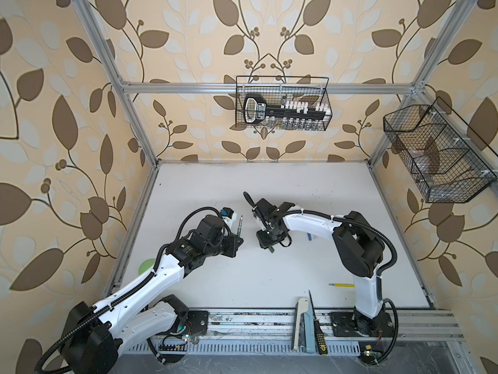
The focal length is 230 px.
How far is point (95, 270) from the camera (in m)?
0.817
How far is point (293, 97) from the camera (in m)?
0.971
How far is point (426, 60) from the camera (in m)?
0.852
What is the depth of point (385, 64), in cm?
87.1
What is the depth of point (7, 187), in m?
0.526
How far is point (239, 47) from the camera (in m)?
0.832
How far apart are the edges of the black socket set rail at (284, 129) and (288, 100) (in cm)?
11.2
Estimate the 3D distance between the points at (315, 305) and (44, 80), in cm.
105.5
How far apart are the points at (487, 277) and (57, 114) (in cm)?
130.7
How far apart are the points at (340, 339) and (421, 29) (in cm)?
106.4
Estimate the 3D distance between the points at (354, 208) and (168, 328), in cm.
87.2
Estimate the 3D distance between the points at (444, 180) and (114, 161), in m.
1.197
